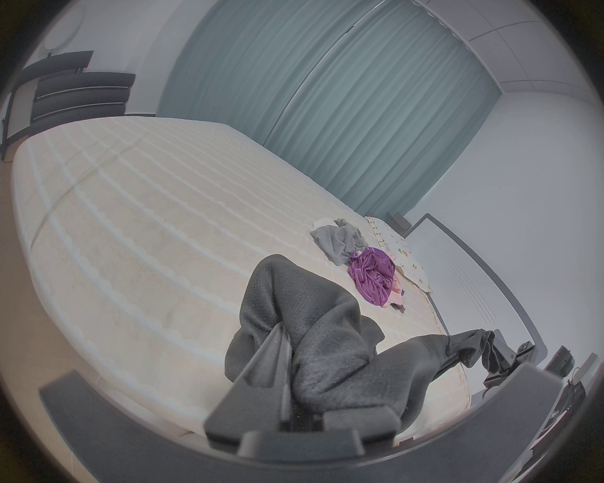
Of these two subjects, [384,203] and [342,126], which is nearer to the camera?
[342,126]

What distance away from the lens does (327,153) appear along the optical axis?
1.472 metres

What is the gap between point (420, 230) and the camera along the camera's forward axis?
1.312 m

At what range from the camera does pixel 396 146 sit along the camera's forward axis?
132.8 centimetres

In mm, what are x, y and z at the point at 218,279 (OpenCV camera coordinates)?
(-138, 64, 251)

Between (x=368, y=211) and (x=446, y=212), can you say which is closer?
(x=446, y=212)

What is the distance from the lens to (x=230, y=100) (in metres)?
1.270

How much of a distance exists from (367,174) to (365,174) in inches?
0.66

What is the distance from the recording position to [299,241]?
483mm

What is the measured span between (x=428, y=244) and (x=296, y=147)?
1.491 metres

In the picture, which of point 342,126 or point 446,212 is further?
point 342,126

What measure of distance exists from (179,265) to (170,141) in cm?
55.3

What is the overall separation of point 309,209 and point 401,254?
2.130 ft

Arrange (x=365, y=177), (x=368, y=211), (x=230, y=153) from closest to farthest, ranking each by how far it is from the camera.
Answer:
(x=230, y=153), (x=365, y=177), (x=368, y=211)

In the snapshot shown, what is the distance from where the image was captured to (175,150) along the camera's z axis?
0.424 meters

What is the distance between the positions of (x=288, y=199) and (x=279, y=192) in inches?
1.93

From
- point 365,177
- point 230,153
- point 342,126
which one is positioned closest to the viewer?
point 230,153

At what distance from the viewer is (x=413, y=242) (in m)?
1.305

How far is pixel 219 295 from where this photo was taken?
23.3 centimetres

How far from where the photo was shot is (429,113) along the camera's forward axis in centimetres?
107.8

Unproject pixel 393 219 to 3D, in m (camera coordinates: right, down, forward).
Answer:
(1.009, -0.235, 1.633)

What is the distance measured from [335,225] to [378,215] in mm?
1342

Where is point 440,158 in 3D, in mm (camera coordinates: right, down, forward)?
(1480, -881, 1287)
